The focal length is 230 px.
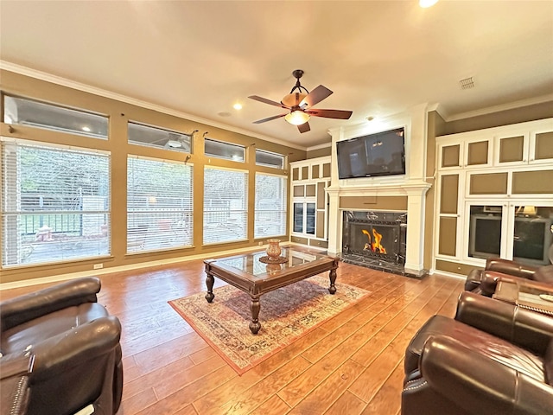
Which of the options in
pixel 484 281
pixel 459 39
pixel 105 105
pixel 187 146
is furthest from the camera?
pixel 187 146

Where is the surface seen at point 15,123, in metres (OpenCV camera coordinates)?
(-3.70, -1.19, 3.20)

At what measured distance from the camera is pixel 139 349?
6.37ft

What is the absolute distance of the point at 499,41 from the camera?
245 centimetres

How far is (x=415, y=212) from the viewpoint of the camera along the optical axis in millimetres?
4137

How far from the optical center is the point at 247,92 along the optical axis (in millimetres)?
3672

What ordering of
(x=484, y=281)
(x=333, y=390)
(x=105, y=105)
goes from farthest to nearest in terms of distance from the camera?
(x=105, y=105), (x=484, y=281), (x=333, y=390)

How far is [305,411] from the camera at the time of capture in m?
1.38

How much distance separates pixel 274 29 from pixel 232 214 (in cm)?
399

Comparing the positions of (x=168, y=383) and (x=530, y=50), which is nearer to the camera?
(x=168, y=383)

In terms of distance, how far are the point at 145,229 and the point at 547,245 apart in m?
6.44

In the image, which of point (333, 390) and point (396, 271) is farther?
point (396, 271)

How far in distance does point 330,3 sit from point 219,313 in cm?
324

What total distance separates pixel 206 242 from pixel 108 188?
6.97 ft

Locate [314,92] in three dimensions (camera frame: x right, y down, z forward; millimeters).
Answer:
(437, -1330, 2633)

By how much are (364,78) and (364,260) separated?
133 inches

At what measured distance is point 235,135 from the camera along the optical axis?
5453mm

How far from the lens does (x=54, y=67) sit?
312cm

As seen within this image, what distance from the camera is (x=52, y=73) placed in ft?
10.7

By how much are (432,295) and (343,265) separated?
162cm

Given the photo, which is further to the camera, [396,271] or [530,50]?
[396,271]

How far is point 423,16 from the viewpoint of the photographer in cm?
214

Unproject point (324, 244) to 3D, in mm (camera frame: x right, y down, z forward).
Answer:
(1278, 979, 6039)
